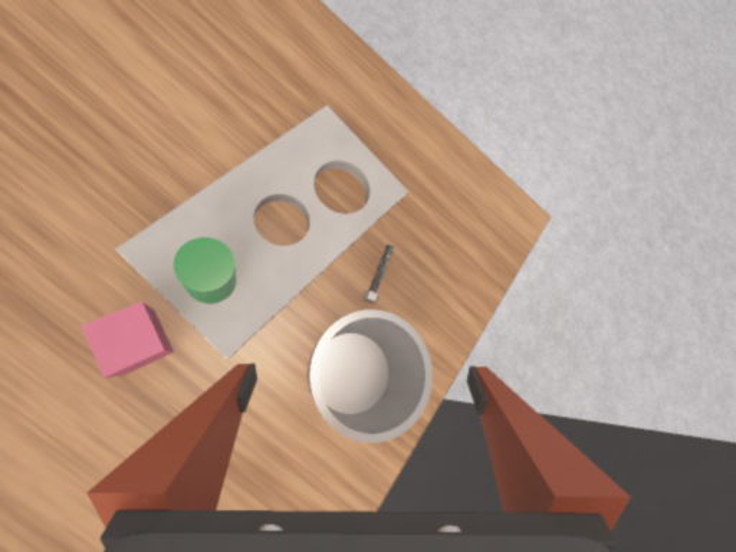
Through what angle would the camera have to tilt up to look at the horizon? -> around 67°
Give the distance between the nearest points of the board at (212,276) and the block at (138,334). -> around 0.008 meters
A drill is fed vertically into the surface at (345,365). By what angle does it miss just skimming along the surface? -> around 90°
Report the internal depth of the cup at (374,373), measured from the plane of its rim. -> around 0.043 meters
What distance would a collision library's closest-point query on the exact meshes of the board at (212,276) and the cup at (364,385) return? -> around 0.029 meters
